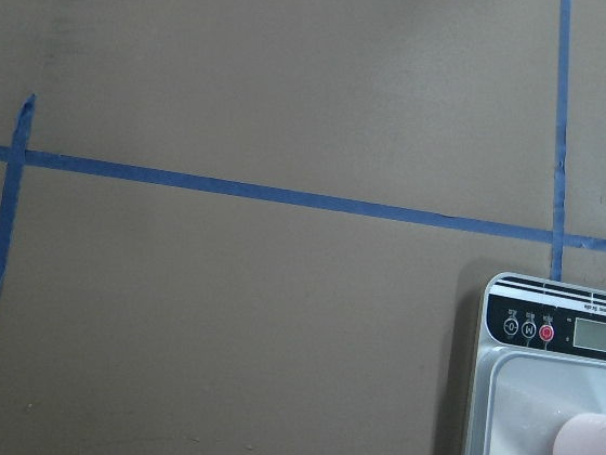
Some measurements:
Which of point 597,281 and point 147,131 is at the greater distance from the camera? Answer in a sentence.
=> Out of point 597,281 and point 147,131, the one further from the camera is point 597,281.
From the camera's point of view, is point 460,76 or point 168,419 farther away? Answer in a sentence.
=> Of point 168,419 and point 460,76, the one with the larger depth is point 460,76.
Estimate depth: point 432,301. Answer in a sentence.
=> Looking through the camera, point 432,301 is about 37.5 cm away.
Quick one: depth of point 340,267? Answer in a sentence.
=> The depth of point 340,267 is 36.2 cm.
what depth is point 237,39 at
Answer in a sentence.
=> Point 237,39 appears at a camera distance of 36.4 cm.
